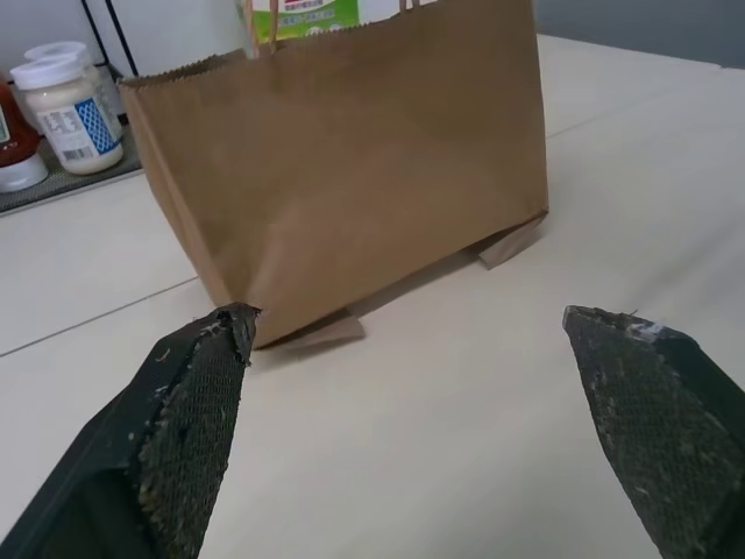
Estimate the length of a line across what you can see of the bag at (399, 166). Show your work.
Actual span ≈ 21.0 cm
Edges: (170, 224), (543, 131)
Apparent span = √((543 − 170)² + (224 − 131)²) = 384 px
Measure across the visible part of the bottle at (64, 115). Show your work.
Actual span ≈ 5.7 cm
Edges: (42, 128), (97, 97)
Apparent span = √((97 − 42)² + (128 − 97)²) = 63 px
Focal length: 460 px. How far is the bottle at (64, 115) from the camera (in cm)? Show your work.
Distance = focal length × actual span / apparent span = 460 × 5.7 / 63 = 41.6 cm
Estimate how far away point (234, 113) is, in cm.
19.0
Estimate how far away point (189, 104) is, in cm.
18.2
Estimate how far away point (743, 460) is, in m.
0.056
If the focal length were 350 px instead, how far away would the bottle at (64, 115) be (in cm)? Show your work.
Distance = focal length × actual span / apparent span = 350 × 5.7 / 63 = 31.7 cm
